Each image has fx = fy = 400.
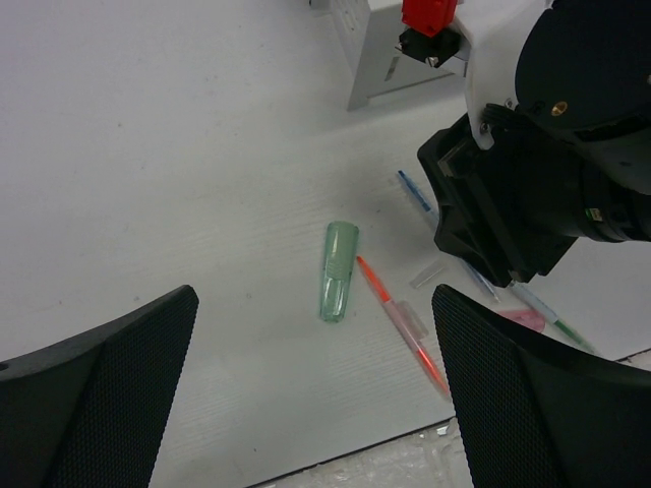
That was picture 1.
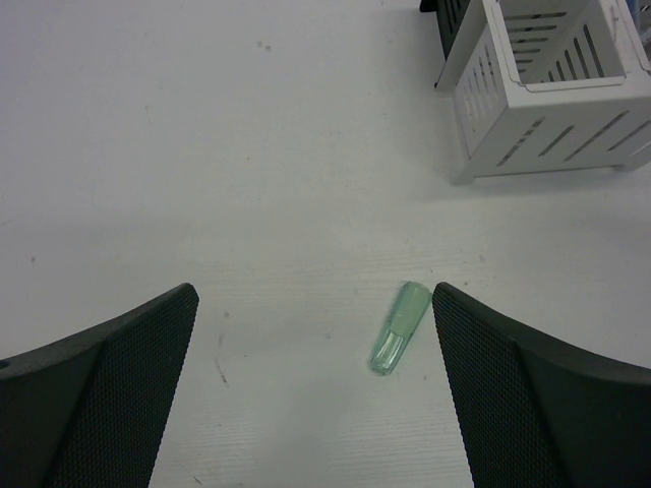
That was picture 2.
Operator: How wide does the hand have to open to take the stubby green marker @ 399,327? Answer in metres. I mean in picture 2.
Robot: ~0.026 m.
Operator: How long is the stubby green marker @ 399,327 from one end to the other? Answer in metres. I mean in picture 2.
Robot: ~0.086 m.
